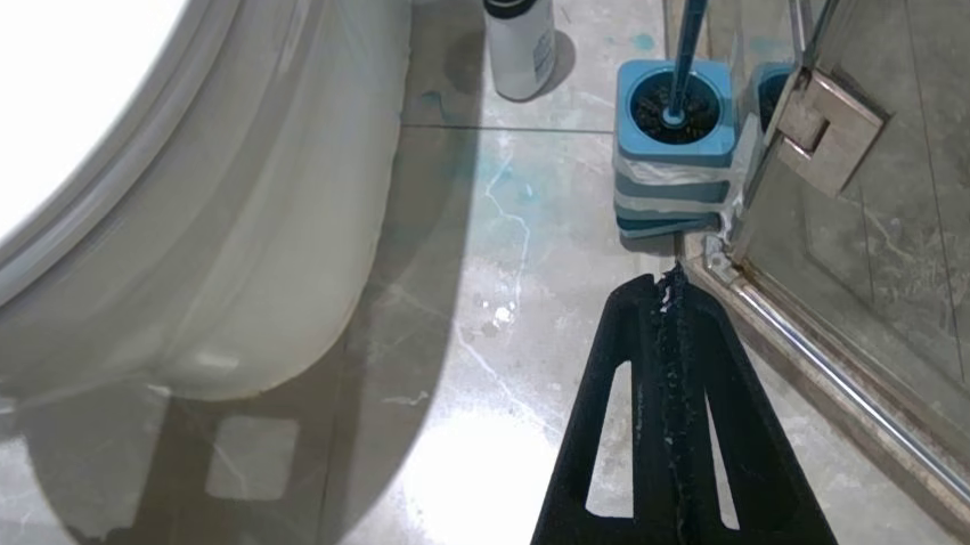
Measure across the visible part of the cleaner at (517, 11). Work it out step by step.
True span: about 6.7 cm
Edges: (485, 14), (552, 8)
Apparent span = sqrt((552 - 485)^2 + (14 - 8)^2) = 67 px
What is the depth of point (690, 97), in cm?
62.7
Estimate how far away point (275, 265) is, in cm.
61.9
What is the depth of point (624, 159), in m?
0.631
